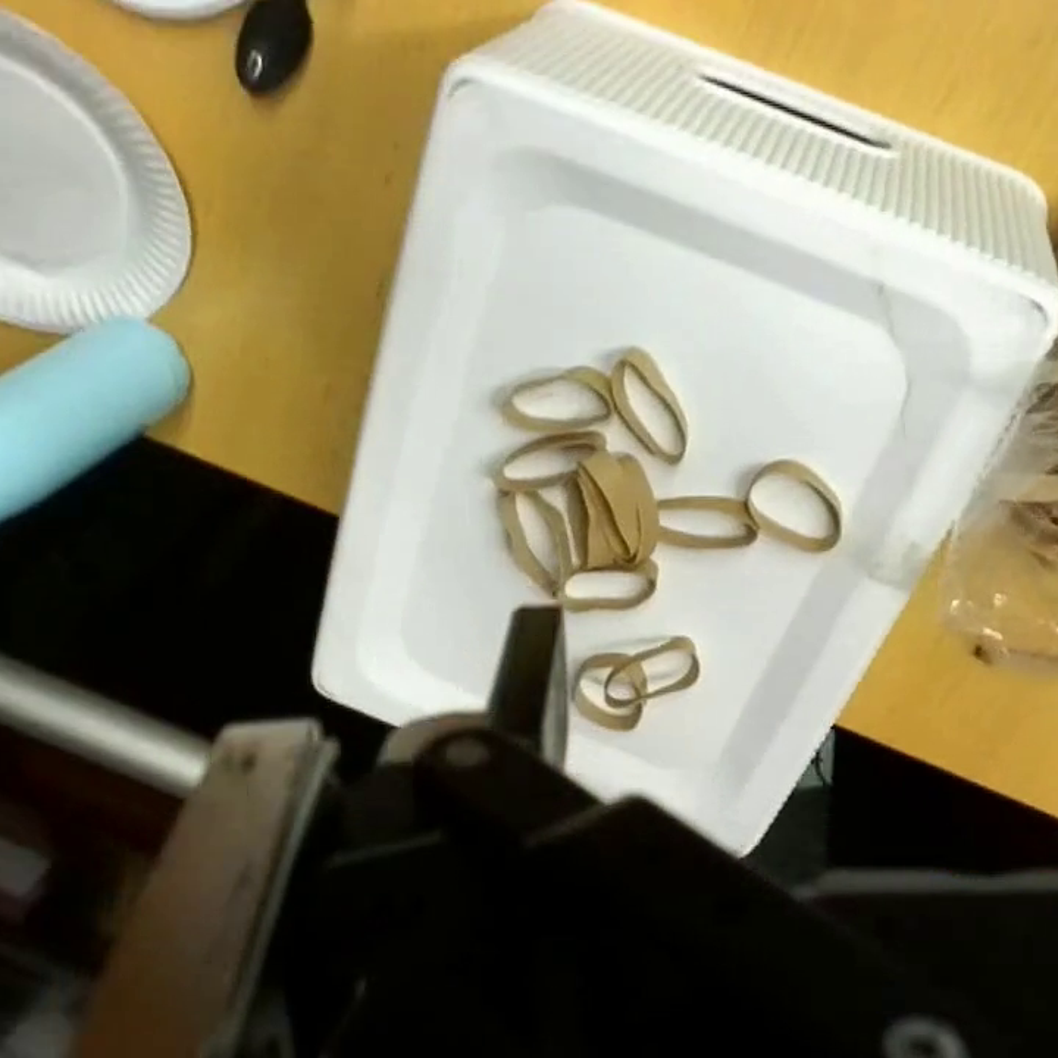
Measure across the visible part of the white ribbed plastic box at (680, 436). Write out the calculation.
Actual size ≈ 26.4 cm
Edge pixels: (385, 322), (941, 537)
Apparent size = √((941 − 385)² + (537 − 322)²) = 596 px
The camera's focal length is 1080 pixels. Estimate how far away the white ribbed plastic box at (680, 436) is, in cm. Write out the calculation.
Depth = focal length × actual size ÷ apparent size = 1080 × 26.4 ÷ 596 = 47.8 cm
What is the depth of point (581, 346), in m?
0.472
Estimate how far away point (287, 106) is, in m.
0.603
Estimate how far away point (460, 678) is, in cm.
57.3
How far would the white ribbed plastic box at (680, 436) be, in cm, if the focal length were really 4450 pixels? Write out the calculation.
Depth = focal length × actual size ÷ apparent size = 4450 × 26.4 ÷ 596 = 197.1 cm
